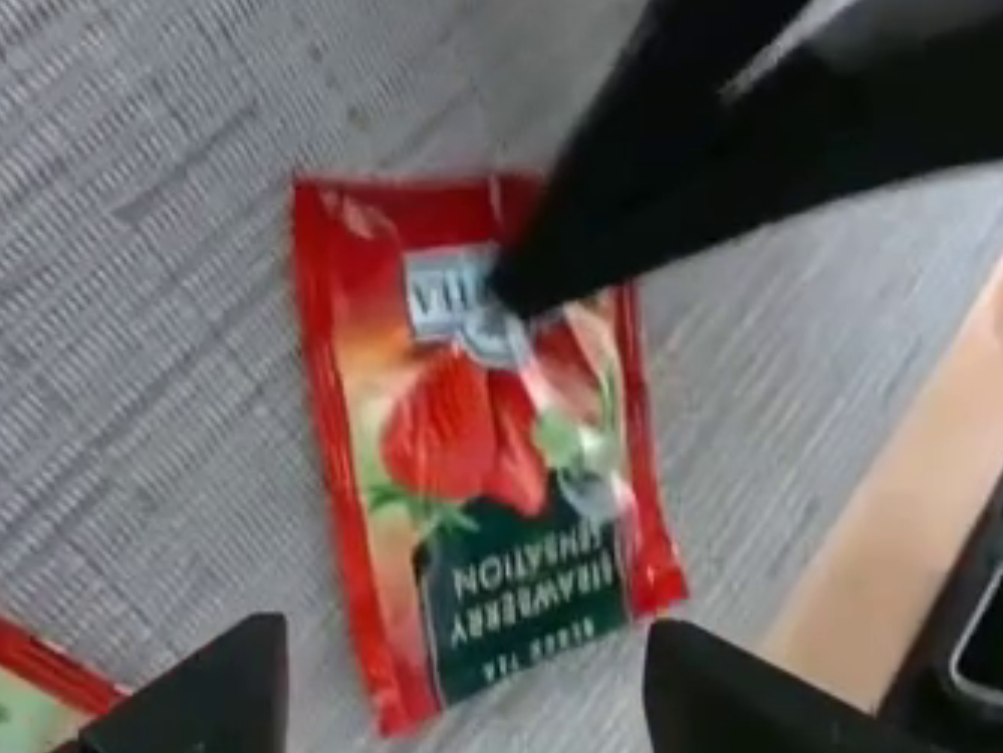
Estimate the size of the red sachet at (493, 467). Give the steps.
Real size ≈ 7.9 cm
Edges: (442, 181), (529, 667)
Size in the image = √((529 − 442)² + (667 − 181)²) = 494 px
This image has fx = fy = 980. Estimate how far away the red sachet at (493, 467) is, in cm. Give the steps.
Distance = focal length × real size / size in the image = 980 × 7.9 / 494 = 15.7 cm
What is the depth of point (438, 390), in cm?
14.6
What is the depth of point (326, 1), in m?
0.127
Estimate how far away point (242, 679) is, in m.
0.086
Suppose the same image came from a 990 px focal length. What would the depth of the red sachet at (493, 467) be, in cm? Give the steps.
Distance = focal length × real size / size in the image = 990 × 7.9 / 494 = 15.8 cm
